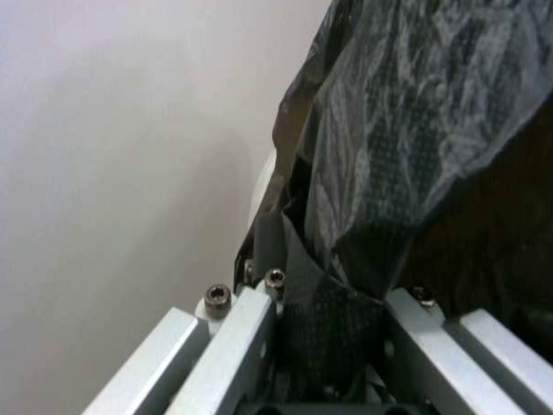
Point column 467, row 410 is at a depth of 6.1 cm.
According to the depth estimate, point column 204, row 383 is 6.5 cm from the camera.
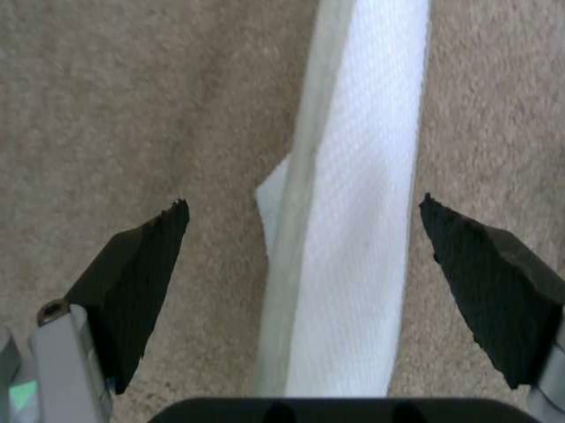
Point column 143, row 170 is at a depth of 16.1 cm.
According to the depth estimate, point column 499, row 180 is 16.9 cm from the camera.
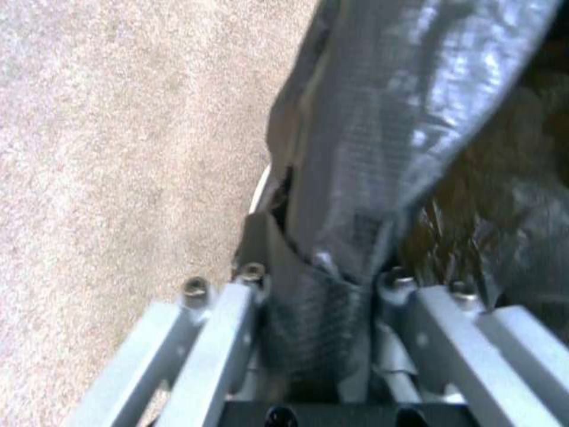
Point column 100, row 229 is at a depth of 28.5 cm.
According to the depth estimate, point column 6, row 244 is 26.6 cm from the camera.
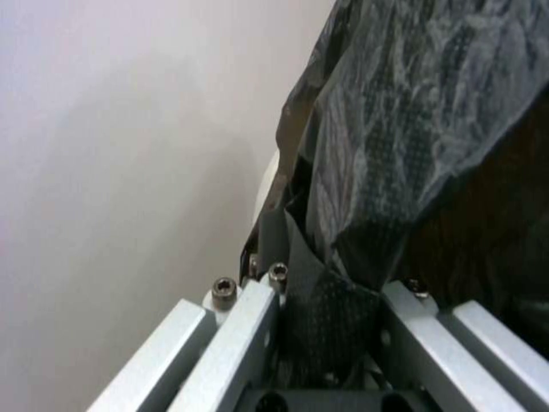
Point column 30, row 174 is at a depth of 17.3 cm.
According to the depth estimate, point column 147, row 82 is 24.2 cm from the camera.
